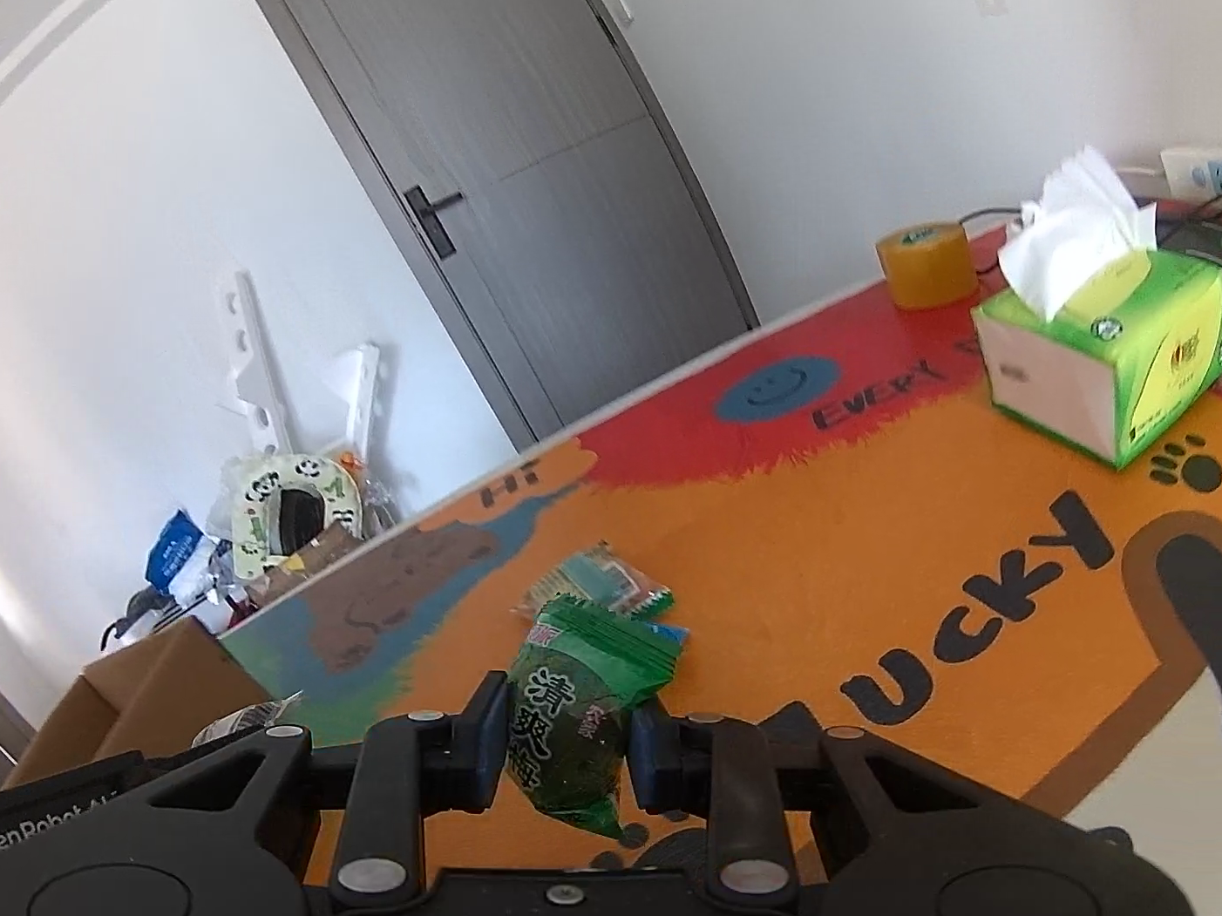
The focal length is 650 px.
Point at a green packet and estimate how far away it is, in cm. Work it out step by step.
Location: (587, 664)
Edge pixels: (545, 813), (610, 612)
Span in the image = sqrt((610 - 545)**2 + (813 - 612)**2) = 211 px
True span ~ 4.2 cm
Depth = focal length * true span / span in the image = 650 * 4.2 / 211 = 12.9 cm
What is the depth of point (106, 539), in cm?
181.0
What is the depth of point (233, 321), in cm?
160.1
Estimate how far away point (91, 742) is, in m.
0.322
